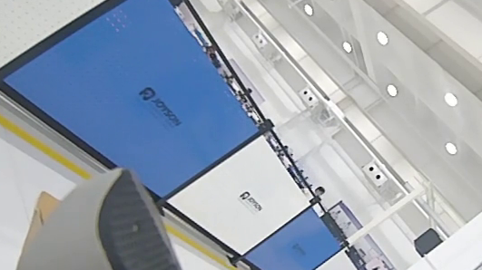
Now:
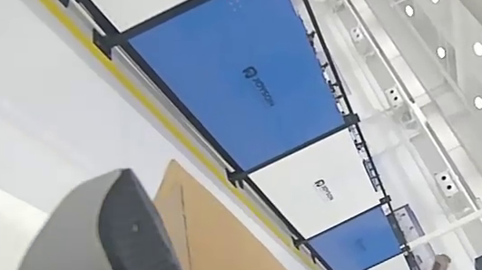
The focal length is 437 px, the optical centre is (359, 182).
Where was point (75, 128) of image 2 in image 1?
out of view
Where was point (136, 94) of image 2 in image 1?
[27, 136]
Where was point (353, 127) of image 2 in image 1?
[269, 134]
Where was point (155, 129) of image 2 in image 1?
[56, 169]
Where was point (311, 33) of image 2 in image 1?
[208, 46]
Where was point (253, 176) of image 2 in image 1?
[173, 200]
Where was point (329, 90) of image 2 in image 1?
[238, 101]
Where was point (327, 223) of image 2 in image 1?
[260, 234]
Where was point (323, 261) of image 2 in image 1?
out of view
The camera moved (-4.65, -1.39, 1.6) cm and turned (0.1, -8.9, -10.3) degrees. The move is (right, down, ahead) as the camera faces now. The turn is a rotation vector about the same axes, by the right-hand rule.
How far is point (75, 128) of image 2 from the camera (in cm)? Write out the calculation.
Match in image 1: out of view, so can't triangulate
Depth by eye ≈ 179.3 cm
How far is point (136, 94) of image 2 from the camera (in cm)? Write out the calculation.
Match in image 1: (27, 136)
Lens distortion: too large to triangulate
Depth by eye ≈ 247.4 cm
